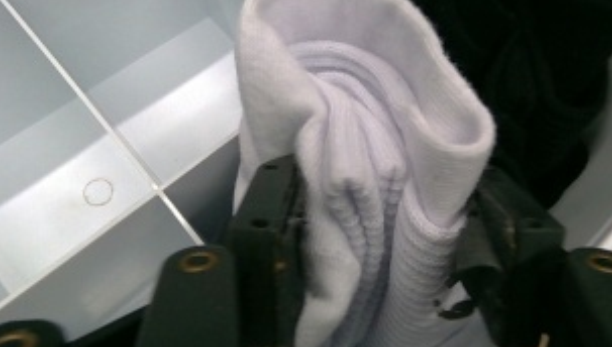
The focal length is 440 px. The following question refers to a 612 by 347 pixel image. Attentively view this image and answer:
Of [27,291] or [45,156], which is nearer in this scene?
[27,291]

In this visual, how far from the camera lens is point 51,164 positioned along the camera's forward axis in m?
0.17

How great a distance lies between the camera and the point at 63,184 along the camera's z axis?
6.71 inches

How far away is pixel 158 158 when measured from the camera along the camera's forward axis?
174mm

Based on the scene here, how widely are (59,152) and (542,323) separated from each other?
0.17 meters

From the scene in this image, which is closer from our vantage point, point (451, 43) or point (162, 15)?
point (451, 43)

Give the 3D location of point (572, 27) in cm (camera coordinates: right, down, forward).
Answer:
(6.6, -3.6, 10.4)

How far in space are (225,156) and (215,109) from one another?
0.214ft

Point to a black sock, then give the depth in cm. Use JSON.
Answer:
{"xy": [536, 43], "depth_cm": 11.2}

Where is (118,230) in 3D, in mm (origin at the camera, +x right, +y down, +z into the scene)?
(-46, 14, 113)

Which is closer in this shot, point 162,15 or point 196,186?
point 196,186

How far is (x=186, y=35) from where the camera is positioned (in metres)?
0.19

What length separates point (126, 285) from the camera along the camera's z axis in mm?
142

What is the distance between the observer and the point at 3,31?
0.14 m

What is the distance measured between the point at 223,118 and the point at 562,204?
0.13 metres

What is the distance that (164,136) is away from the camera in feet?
0.58

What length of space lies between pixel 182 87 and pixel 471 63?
0.12 meters

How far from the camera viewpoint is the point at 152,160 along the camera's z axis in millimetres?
173

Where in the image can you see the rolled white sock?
(364,184)
